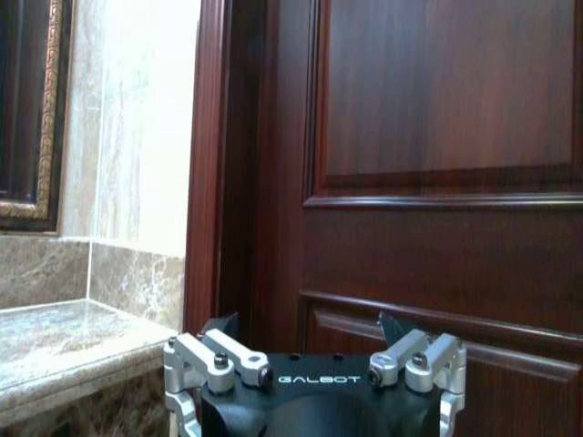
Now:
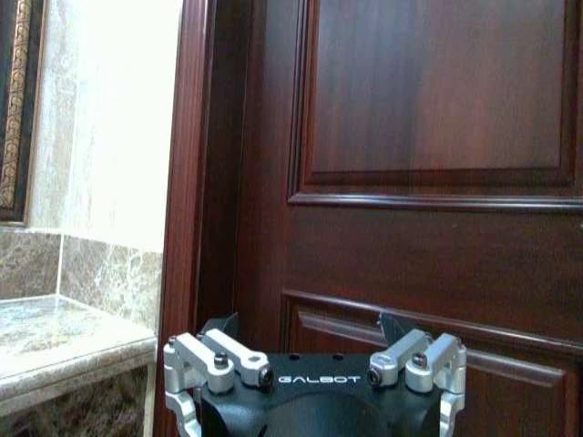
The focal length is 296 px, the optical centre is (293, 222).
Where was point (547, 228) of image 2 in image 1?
[560, 224]
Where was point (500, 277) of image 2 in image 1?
[513, 274]
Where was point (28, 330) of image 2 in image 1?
[65, 331]
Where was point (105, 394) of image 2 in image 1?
[135, 392]
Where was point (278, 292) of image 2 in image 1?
[295, 293]
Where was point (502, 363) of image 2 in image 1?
[517, 359]
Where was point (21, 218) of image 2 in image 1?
[54, 229]
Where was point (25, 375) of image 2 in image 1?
[67, 372]
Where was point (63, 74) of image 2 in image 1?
[89, 91]
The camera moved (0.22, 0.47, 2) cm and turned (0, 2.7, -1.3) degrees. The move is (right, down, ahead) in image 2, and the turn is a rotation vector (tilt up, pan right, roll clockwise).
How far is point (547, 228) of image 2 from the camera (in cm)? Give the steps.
In image 1: (560, 224)
Lens distortion: small
Corrected for the turn = (560, 224) rotated by (0, -2.7, 1.3) degrees = (536, 230)
Disparity in x = 536 − 547 = -11 px
Pixels from centre = 536 − 293 = 243 px
Depth = (focal length × move right − pixels from centre × move ahead) ÷ disparity = (296 × 0.22 − 243 × 2) ÷ (-11) = (65.12 − 486) ÷ (-11) = -420.88 ÷ (-11) = 38.3 cm
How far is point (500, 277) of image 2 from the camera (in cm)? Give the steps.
In image 1: (513, 274)
Lens distortion: small, but non-square pixels can throw off triangulation
Estimated depth ≈ 41.0 cm
